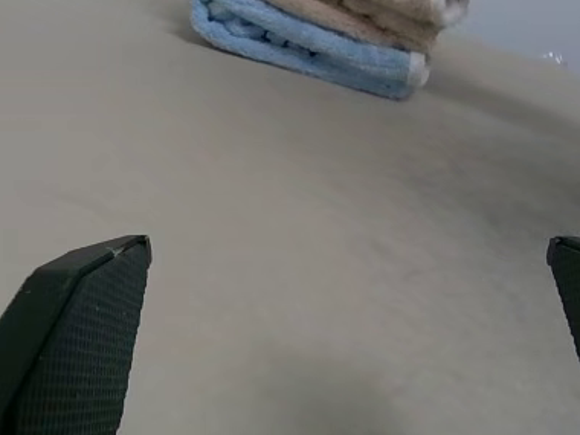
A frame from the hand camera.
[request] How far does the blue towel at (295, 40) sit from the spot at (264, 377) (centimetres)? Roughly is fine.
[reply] Approx. 26 centimetres
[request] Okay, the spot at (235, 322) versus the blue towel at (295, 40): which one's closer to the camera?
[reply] The spot at (235, 322)
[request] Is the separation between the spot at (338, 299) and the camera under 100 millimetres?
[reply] Nope
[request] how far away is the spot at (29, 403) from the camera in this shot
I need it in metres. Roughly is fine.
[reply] Approx. 0.06 metres
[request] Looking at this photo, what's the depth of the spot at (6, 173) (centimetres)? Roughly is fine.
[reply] Approx. 19 centimetres
